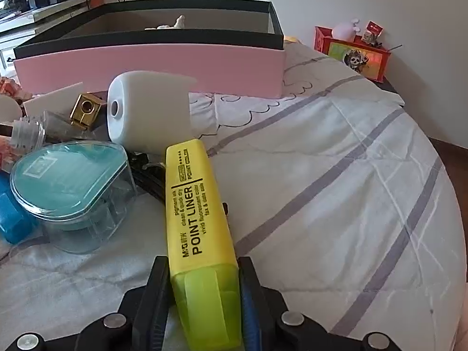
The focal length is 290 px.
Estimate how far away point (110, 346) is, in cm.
6.7
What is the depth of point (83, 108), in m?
0.159
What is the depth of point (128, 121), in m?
0.148
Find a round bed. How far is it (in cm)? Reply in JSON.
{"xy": [347, 172], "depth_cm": 16.7}
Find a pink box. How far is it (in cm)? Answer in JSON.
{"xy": [149, 63], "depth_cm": 24.3}
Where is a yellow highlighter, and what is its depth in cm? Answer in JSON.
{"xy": [198, 219], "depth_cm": 11.6}
